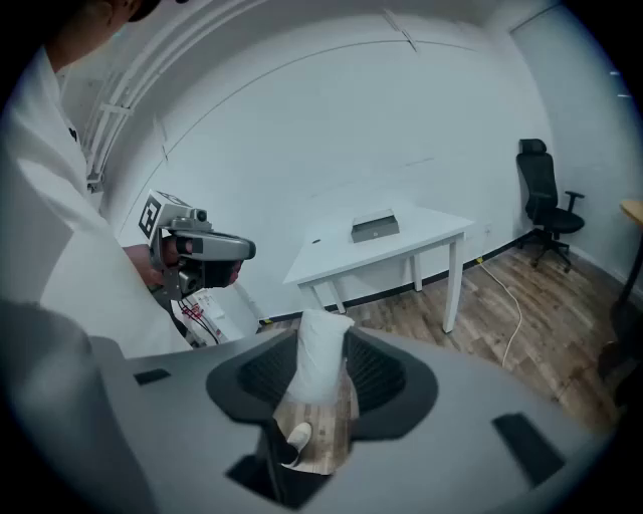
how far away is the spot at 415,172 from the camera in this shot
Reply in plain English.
Roughly 0.894 m.

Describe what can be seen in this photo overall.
A wide-angle view shows a room with pale walls and a wood-look floor, with a table holding a grey box and an office chair in the corner. At the left, a person in a light top holds a handheld device with a square black-and-white marker on it. Two dark gripper jaws at the bottom are around something pale, with a shoe visible below it.

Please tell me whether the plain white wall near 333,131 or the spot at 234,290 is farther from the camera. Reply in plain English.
The spot at 234,290, by depth.

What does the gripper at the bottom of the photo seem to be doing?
It seems to be holding or closing around a pale, soft-looking item.

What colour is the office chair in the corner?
The office chair is black.

